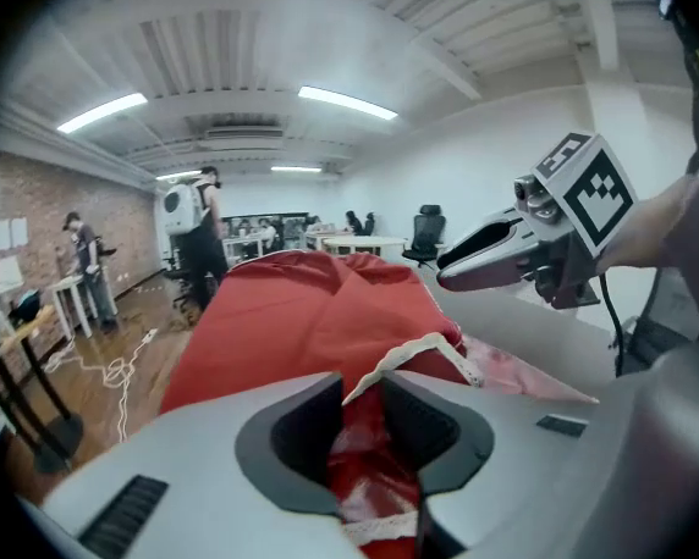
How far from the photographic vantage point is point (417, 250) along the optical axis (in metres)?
2.62

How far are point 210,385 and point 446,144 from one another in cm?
327.6

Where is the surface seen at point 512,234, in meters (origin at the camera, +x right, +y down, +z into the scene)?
(0.149, -0.041, 0.130)

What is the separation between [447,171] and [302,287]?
2.80 metres

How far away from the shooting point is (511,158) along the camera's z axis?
4.630 ft

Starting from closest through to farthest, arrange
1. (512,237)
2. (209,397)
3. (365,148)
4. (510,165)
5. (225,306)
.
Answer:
(512,237) → (209,397) → (225,306) → (510,165) → (365,148)

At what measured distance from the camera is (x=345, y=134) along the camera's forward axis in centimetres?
347.9

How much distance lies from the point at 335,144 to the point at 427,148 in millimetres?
2552

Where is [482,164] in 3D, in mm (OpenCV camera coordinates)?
(1652, -1476, 1756)

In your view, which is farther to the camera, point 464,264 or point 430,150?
point 430,150

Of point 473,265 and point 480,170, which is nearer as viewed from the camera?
point 473,265

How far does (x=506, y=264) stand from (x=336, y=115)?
144.84 inches

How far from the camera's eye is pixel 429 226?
2.58 meters

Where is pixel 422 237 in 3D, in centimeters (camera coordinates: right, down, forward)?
(111.1, -65.2, 265.3)

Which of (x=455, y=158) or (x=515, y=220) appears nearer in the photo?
(x=515, y=220)

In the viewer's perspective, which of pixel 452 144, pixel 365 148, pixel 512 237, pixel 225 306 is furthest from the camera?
pixel 365 148

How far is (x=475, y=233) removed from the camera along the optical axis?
18.1 cm

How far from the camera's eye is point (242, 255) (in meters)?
4.31

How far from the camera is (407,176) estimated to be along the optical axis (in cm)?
293.9

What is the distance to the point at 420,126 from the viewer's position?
2.39 metres

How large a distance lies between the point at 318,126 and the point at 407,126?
1756 millimetres

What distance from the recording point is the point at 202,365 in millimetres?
245

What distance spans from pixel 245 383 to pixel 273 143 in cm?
423.1
